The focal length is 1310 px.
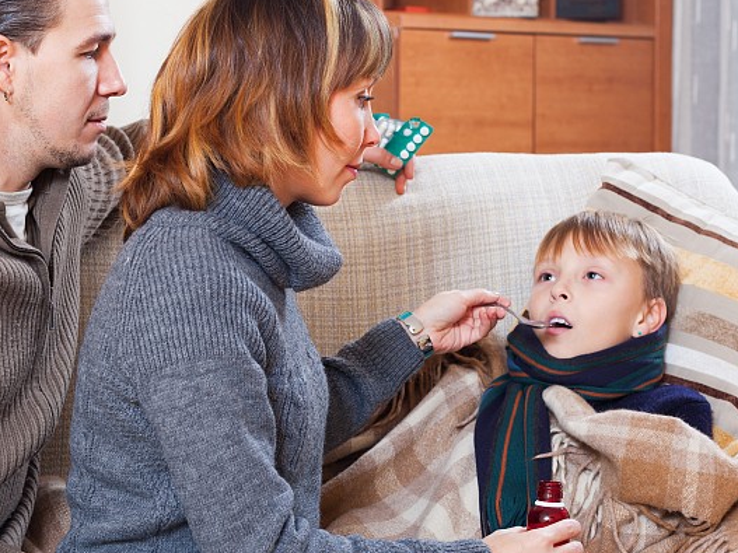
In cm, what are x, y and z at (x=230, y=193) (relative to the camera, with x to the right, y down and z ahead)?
(-14, -8, 129)

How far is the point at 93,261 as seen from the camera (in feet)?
5.89

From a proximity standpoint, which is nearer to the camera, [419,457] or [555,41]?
[419,457]

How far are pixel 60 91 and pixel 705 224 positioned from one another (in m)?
0.93

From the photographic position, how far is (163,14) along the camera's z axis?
360cm

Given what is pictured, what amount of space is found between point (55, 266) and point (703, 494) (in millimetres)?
829

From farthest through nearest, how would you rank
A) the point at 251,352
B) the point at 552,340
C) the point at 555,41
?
the point at 555,41 > the point at 552,340 > the point at 251,352

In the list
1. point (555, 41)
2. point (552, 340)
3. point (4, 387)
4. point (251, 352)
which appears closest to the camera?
point (251, 352)

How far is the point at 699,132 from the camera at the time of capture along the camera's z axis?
3837 millimetres

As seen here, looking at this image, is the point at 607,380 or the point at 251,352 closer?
the point at 251,352

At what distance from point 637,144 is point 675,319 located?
7.28ft

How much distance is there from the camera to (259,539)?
1167 millimetres

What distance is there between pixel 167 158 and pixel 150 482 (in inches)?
12.6

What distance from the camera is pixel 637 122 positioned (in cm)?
394

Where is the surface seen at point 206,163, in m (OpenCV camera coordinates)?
(-0.16, -0.11, 1.29)

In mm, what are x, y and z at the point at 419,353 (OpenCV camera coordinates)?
(65, 99, 1689)

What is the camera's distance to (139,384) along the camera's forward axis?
118cm

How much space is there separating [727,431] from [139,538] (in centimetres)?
86

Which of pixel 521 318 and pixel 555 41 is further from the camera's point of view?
pixel 555 41

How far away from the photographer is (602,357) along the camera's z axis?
1.71 metres

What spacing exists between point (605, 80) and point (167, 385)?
116 inches

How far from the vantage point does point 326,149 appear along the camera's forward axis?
1.35m

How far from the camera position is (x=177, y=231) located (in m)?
1.25
